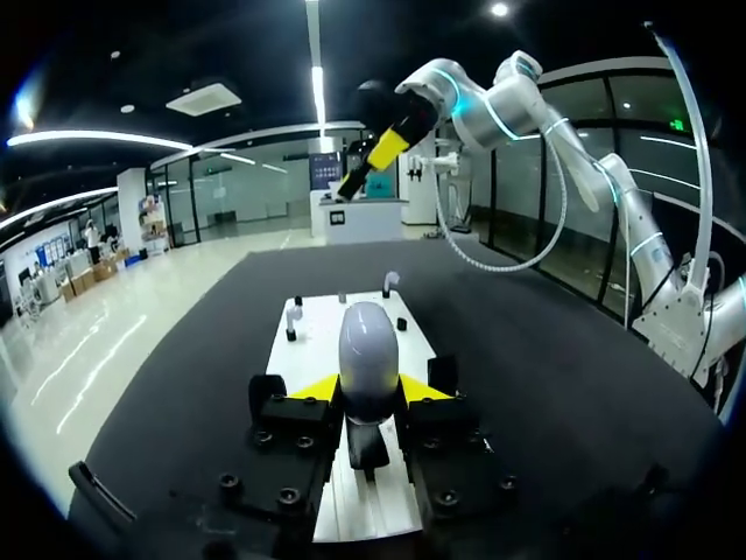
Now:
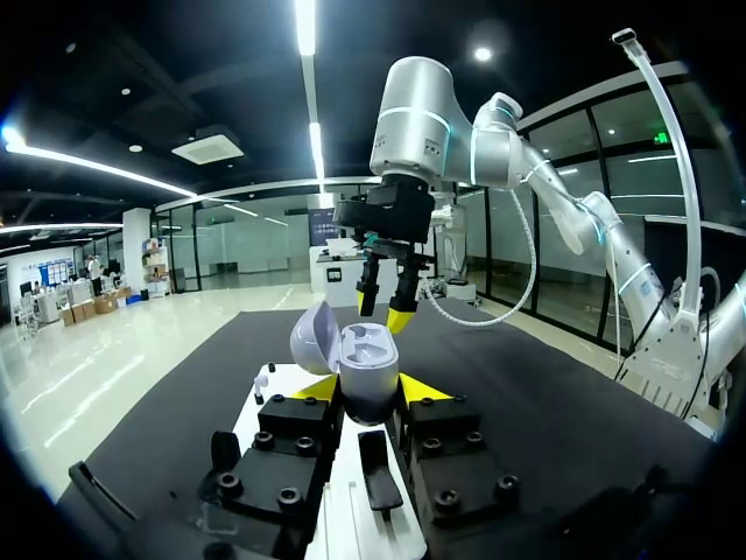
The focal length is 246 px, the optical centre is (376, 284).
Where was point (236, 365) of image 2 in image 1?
[254, 303]
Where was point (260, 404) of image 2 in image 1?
[292, 344]
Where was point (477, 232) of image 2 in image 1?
[482, 183]
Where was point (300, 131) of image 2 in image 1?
[301, 75]
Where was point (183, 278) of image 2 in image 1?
[181, 232]
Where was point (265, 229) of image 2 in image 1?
[263, 176]
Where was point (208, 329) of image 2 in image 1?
[208, 279]
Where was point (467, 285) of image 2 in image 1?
[471, 233]
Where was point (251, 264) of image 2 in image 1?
[249, 211]
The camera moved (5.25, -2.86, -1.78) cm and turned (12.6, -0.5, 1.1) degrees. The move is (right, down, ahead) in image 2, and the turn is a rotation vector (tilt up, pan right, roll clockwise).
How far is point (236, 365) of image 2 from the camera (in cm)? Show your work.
In image 1: (254, 303)
Lens distortion: too large to triangulate
Estimated depth ≈ 34.3 cm
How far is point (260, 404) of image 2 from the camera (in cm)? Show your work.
In image 1: (292, 344)
Lens distortion: too large to triangulate
Estimated depth ≈ 24.0 cm
